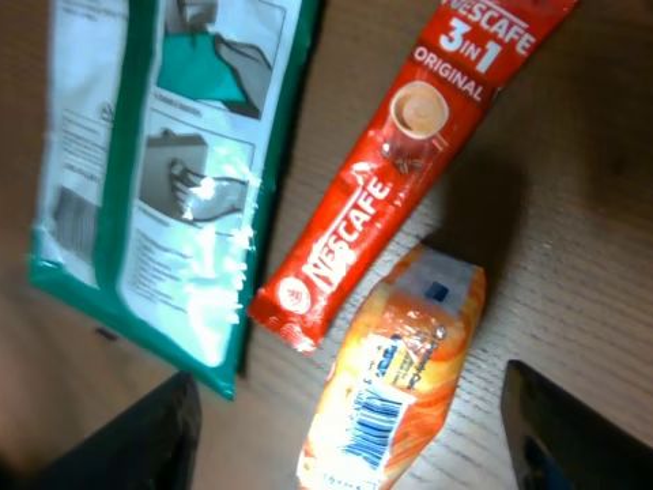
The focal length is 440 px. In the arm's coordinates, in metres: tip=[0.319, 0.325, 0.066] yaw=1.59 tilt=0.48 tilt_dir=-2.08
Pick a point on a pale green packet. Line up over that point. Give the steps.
Pale green packet: pixel (177, 70)
Where the gripper would land: (380, 358)
Gap right in the image ≈ -0.094 m
Gap up in the image ≈ 0.085 m
Image right, in the arm's axes = (cos(yaw), sin(yaw)) = (cos(1.59), sin(1.59)) = (-0.019, 1.000)
Image up, in the arm's axes = (-sin(yaw), cos(yaw)) = (-1.000, -0.019)
Move = gap right × image right + gap up × image up = -0.094 × (-0.019, 1.000) + 0.085 × (-1.000, -0.019) = (-0.083, -0.096) m
Goal = tip + move = (0.319, 0.325) + (-0.083, -0.096) = (0.236, 0.229) m
Distance to move = √((-0.083)² + (-0.096)²) = 0.127 m
Lined up to begin with (within 0.02 m)? 0.127 ≥ 0.02, so no
